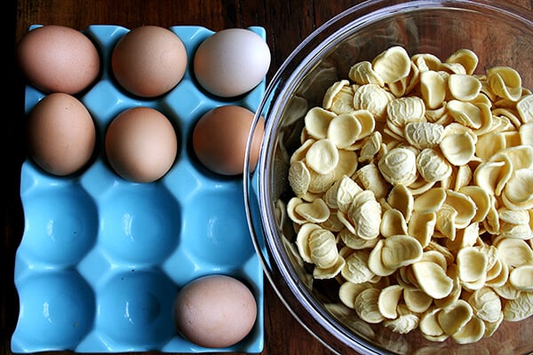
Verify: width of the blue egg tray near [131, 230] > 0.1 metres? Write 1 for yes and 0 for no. 1
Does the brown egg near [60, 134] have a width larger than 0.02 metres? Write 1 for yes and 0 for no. 1
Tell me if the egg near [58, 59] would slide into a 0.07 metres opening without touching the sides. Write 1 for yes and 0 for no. 1
